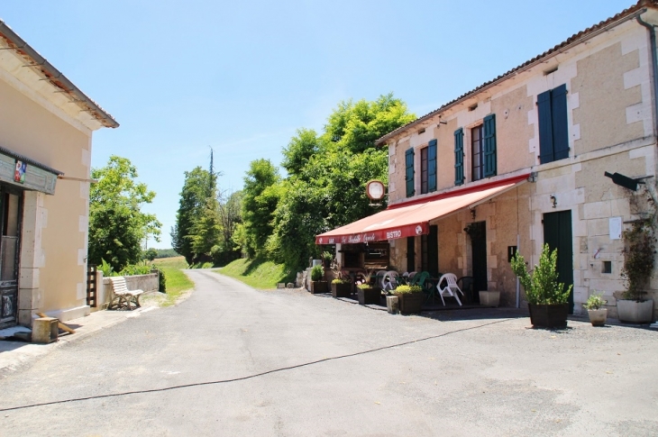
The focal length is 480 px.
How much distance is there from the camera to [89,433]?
360 cm

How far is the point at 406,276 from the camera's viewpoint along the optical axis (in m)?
14.6

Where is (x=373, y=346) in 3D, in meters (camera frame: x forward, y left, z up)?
(7.04, -0.65, -1.88)

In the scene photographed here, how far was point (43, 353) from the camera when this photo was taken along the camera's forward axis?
21.3 ft

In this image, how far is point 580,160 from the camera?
9.70m

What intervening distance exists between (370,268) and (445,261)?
3.56 m

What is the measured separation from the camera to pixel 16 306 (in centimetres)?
779

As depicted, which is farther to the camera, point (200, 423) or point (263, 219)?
point (263, 219)

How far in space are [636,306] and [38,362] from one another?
30.1ft

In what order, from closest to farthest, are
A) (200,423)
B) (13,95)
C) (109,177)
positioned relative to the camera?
(200,423), (13,95), (109,177)

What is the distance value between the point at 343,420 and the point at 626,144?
7.76m

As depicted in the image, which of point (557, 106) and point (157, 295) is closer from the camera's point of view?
point (557, 106)

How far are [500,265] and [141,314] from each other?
8.74m

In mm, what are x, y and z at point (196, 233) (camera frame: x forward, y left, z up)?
(60500, 16663, -1934)

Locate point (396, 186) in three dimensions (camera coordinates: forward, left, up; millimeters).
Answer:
(17656, -2473, 1162)

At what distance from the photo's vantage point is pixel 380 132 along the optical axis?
89.0 feet

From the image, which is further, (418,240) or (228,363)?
(418,240)

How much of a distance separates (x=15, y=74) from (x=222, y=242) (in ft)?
160

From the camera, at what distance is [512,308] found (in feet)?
36.8

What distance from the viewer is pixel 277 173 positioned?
35.2 metres

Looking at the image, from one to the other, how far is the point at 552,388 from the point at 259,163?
3137 centimetres

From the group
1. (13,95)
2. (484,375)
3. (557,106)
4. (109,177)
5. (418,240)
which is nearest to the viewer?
(484,375)

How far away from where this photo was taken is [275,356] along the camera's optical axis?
20.9 ft
